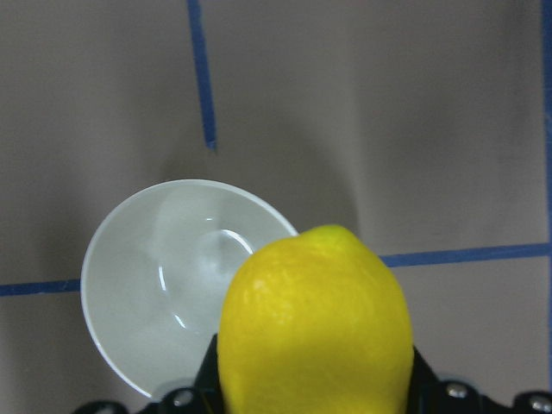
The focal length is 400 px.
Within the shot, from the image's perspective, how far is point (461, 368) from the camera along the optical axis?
316mm

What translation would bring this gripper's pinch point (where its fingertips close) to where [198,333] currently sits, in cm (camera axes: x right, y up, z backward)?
(-7.5, -4.3, -15.9)

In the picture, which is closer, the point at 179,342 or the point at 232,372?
the point at 232,372

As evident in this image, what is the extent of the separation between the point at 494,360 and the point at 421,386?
0.246 meters

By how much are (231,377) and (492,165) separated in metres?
0.244

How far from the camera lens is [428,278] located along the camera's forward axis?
1.008 feet

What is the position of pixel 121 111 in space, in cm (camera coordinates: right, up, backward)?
(-12.1, 7.3, -30.9)

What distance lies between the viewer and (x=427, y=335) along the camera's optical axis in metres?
0.314

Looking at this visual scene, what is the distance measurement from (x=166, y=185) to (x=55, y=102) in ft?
0.481

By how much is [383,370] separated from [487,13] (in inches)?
10.13

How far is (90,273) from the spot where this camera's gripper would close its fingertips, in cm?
16.8

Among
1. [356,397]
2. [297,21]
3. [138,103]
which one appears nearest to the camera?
[356,397]

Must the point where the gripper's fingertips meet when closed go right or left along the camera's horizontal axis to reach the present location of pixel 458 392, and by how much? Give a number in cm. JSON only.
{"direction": "right", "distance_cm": 3.7}

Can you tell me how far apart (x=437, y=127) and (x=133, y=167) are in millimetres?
232

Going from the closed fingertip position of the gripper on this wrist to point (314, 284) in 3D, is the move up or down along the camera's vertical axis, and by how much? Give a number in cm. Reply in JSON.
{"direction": "up", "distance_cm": 2.9}

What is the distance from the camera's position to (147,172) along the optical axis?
31.6 centimetres

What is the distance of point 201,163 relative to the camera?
1.018 ft

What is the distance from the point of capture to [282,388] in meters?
0.141

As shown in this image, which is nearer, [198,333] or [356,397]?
[356,397]

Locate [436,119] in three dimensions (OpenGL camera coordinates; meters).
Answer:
(0.114, 0.063, -0.288)

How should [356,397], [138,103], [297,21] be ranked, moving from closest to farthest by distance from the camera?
[356,397] < [297,21] < [138,103]

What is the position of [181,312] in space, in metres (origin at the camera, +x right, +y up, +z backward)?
(-0.077, -0.084, -0.321)

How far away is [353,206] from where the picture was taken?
0.996 feet

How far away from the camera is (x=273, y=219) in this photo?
242 mm

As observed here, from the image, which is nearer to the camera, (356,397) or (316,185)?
(356,397)

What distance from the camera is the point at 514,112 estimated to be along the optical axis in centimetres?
28.3

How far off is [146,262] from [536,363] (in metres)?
0.312
